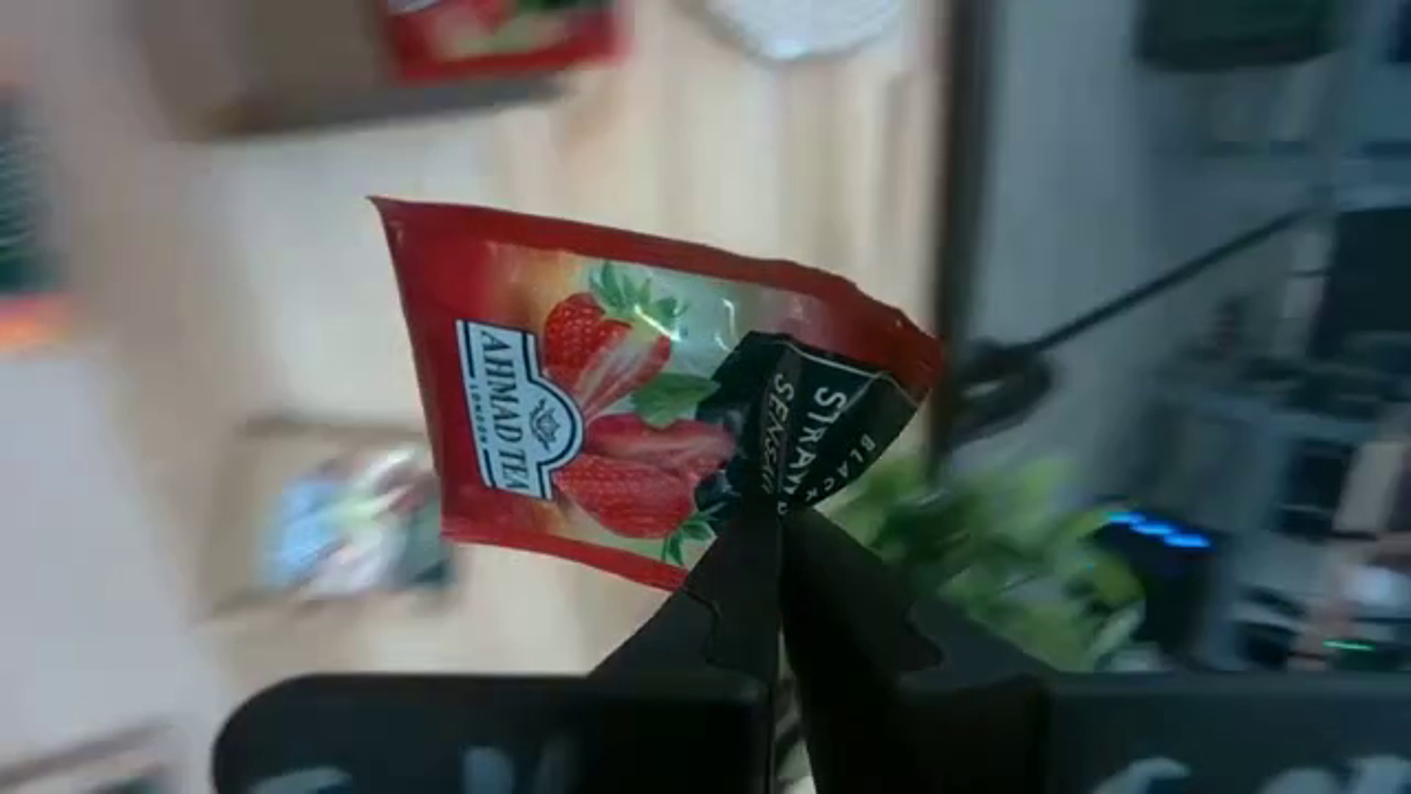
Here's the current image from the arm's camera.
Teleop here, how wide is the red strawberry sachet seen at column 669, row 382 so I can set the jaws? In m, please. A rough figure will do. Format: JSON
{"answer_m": 0.07}
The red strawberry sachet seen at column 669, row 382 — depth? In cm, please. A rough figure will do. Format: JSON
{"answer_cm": 10}
